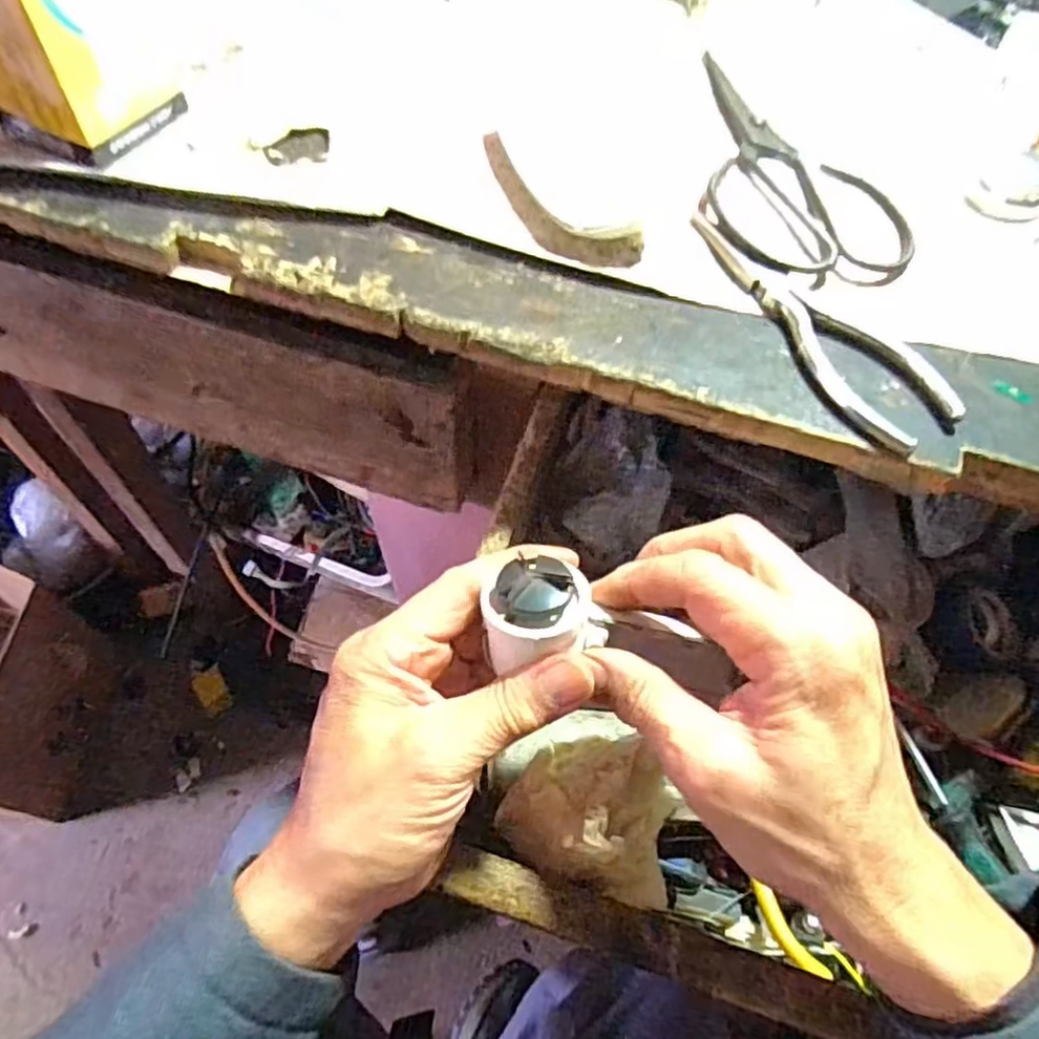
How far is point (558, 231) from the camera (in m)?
0.35
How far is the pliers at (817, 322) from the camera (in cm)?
32.0
